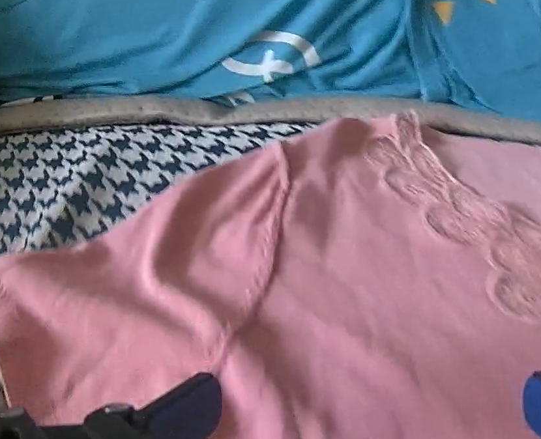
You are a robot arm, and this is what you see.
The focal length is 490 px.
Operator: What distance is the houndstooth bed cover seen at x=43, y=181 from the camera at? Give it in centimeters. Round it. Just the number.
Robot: 32
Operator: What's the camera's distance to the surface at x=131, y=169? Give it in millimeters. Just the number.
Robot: 325
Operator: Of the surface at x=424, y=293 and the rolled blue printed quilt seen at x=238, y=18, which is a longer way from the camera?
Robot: rolled blue printed quilt seen at x=238, y=18
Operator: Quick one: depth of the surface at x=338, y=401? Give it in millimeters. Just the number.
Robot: 193
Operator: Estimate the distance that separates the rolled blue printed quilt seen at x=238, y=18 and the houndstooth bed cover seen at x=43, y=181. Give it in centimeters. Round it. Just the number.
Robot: 19
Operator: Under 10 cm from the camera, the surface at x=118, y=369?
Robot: no
